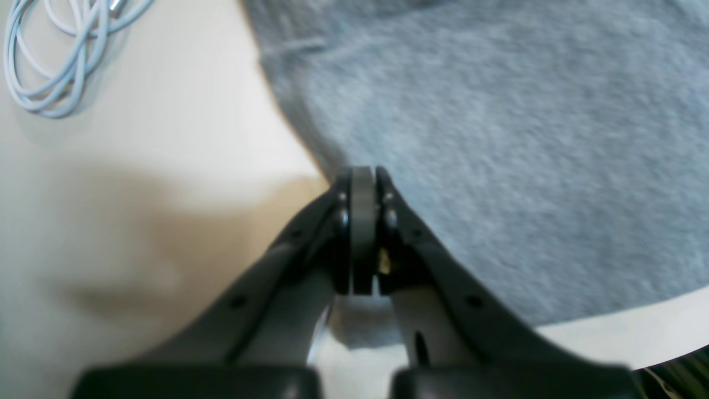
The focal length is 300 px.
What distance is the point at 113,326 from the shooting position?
0.662 feet

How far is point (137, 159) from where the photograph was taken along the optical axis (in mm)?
181

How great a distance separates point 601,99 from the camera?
0.14 meters

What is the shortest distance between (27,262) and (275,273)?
0.25m

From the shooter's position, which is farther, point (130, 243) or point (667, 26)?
point (130, 243)

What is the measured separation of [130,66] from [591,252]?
27.5 cm

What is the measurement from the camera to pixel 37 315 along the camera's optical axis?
0.689 feet

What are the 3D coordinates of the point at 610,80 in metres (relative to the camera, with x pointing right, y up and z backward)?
(0.120, 0.059, -0.143)

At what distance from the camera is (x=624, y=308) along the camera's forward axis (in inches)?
6.21

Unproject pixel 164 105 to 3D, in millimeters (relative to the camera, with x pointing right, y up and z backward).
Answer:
(-114, 57, -174)

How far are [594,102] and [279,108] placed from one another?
160mm

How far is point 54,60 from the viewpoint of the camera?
0.18 metres

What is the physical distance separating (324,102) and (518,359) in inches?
5.66

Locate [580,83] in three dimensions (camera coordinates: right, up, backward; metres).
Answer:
(0.107, 0.058, -0.145)

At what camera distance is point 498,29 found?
14.6 centimetres

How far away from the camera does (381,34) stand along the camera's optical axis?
0.15 m

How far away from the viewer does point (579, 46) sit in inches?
5.60

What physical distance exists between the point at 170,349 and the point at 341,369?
0.15 meters
